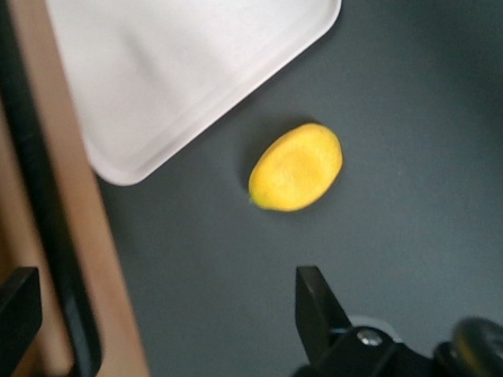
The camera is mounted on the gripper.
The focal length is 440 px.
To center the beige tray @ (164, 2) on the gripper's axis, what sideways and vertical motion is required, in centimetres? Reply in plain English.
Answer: To center the beige tray @ (164, 2) on the tool axis, the gripper moves 1.4 cm to the left and 13.0 cm up.
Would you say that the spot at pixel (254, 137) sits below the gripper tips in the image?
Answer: Nope.
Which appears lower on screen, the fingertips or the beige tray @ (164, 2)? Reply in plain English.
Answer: In the photo, the fingertips appear lower than the beige tray @ (164, 2).
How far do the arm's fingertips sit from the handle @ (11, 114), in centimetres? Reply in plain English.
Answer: The handle @ (11, 114) is located 7.8 cm from the end effector's fingertips.
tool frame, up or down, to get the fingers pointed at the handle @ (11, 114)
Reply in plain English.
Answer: In the gripper frame, the vertical direction toward the handle @ (11, 114) is up.
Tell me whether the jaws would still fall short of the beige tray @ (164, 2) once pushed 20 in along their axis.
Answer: nope
